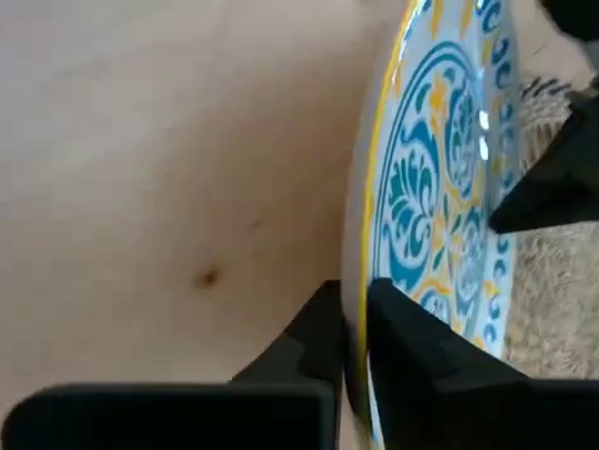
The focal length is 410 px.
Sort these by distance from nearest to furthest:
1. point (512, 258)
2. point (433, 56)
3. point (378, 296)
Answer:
point (378, 296)
point (433, 56)
point (512, 258)

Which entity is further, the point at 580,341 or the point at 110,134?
the point at 580,341

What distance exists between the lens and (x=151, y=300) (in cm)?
11.9

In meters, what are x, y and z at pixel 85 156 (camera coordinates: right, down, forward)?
(-0.056, -0.018, 0.107)

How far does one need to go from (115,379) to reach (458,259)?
0.456 ft

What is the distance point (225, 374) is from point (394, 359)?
82mm

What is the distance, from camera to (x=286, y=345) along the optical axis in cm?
6.9

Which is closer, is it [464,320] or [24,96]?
[24,96]

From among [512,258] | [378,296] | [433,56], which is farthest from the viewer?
[512,258]

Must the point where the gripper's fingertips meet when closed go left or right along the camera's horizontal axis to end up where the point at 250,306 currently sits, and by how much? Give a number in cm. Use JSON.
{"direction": "left", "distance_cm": 3.1}

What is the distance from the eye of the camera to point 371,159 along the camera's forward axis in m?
0.086

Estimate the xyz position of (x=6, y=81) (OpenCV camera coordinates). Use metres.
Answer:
(-0.069, -0.034, 0.097)

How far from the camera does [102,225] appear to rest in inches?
4.36

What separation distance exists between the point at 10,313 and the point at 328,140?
0.359 ft

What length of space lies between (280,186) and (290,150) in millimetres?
13

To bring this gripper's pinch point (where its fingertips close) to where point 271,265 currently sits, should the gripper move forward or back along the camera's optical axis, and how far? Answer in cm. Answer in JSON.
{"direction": "forward", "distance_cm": 3.2}

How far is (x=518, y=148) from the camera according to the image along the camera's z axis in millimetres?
210

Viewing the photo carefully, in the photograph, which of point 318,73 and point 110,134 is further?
point 318,73

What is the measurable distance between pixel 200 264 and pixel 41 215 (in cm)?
4.4

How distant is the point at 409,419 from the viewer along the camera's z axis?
2.43 inches

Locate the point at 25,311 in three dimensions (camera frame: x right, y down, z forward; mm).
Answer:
(-68, 22, 103)

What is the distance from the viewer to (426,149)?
0.143 metres

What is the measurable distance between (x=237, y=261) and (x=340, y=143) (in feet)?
0.194

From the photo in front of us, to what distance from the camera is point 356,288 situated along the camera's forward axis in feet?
0.278

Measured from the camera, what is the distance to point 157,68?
0.378 feet

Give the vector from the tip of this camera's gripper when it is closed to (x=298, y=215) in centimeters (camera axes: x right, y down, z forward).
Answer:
(-1.5, -2.4, 3.7)

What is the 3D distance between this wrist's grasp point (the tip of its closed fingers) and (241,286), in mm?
43
